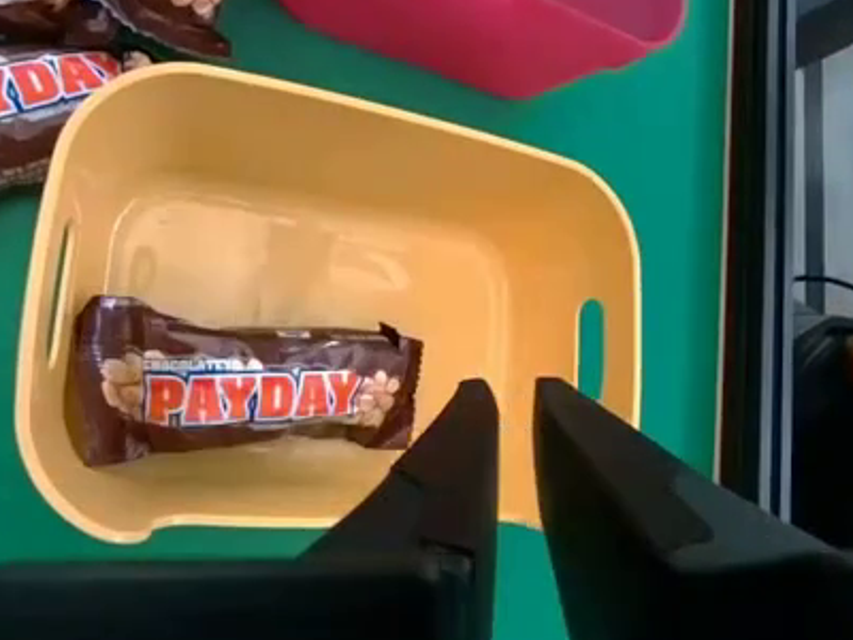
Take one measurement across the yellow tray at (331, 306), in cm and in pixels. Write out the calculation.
Physical span ≈ 15.8 cm
Edge pixels: (26, 304), (640, 304)
Span in the image = 640 - 26 = 614 px
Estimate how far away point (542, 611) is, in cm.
24.5
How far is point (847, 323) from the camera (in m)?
0.830
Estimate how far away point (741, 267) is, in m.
0.307
